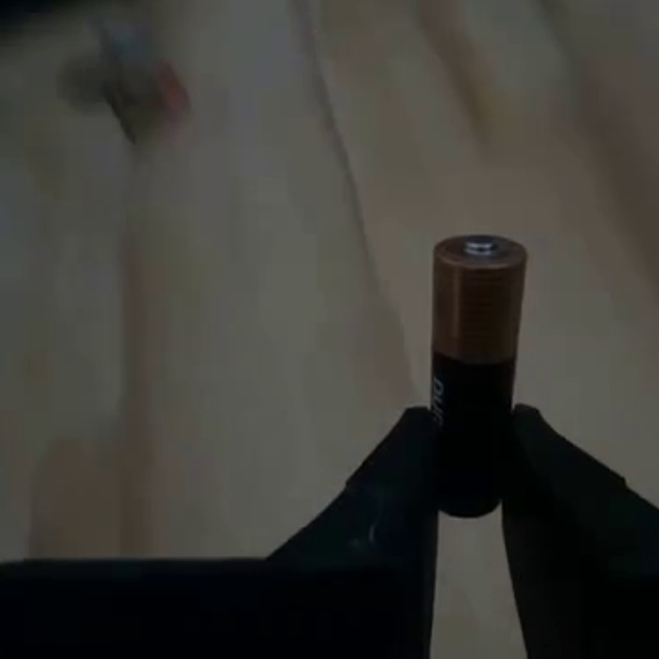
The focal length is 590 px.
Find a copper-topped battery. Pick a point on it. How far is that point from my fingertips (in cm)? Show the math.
Where the fingertips would meet: at (467, 434), depth ~ 10.9 cm
Copper-topped battery: at (480, 262), depth ~ 8.8 cm
Forward = object depth - fingertip depth = 8.8 - 10.9 = -2.1 cm
Right of the fingertips ~ 0.0 cm
Down from the fingertips ~ -2.9 cm
Total distance = sqrt(forward**2 + right**2 + down**2) = sqrt((-2.1)**2 + 0.0**2 + (-2.9)**2) = 3.6 cm
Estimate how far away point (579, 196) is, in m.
0.28
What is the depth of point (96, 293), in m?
0.33
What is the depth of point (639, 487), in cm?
21.2
